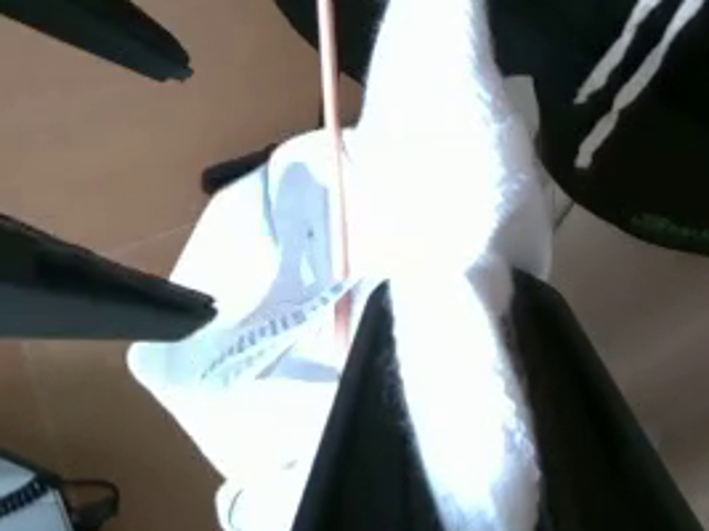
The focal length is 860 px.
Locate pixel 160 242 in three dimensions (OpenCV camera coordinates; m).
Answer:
(-0.281, -0.031, 1.277)

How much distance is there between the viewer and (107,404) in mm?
1174

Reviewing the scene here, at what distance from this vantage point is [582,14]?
1.572 ft

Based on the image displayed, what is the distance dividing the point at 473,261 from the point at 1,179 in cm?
127.2

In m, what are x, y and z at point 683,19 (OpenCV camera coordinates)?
(0.170, -0.126, 0.439)

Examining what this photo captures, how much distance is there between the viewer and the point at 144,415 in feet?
3.873

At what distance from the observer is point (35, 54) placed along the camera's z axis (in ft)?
4.421

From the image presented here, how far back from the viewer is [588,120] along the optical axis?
0.542 metres

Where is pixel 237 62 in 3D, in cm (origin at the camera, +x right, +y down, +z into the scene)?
(-18.3, -32.2, 140.7)

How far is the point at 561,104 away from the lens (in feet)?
1.772

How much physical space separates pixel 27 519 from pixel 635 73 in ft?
2.463

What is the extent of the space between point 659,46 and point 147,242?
937 mm

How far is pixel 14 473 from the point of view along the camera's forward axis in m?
0.909

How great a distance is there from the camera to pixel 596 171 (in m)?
0.596

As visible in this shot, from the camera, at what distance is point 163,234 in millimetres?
1283
